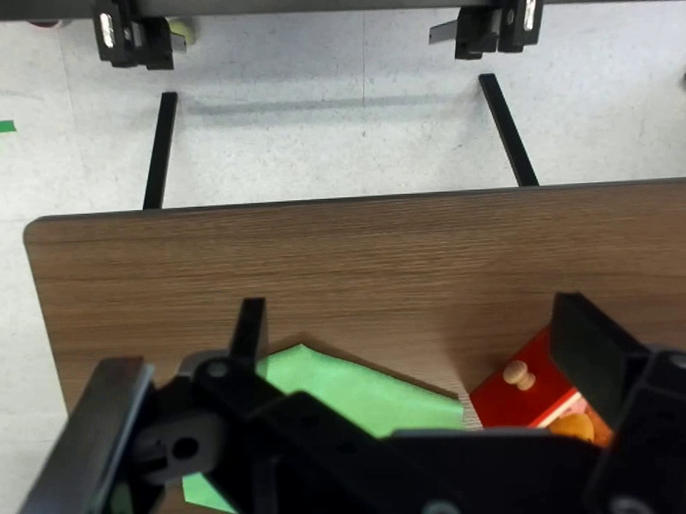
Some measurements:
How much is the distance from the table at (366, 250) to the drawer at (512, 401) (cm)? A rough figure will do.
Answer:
20cm
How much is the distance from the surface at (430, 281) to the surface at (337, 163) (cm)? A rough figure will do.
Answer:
70cm
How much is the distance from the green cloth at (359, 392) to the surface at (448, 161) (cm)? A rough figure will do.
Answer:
75cm
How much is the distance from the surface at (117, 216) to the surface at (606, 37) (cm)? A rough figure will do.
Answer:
102cm
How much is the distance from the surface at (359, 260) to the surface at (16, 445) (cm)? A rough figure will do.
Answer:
140cm
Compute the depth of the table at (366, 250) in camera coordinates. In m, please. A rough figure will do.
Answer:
0.48m
